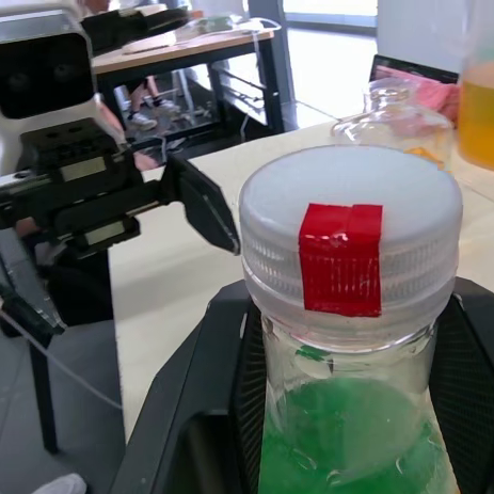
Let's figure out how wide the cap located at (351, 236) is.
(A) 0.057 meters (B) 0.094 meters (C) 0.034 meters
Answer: C
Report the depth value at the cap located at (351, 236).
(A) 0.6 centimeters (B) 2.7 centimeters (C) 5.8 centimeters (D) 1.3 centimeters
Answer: C
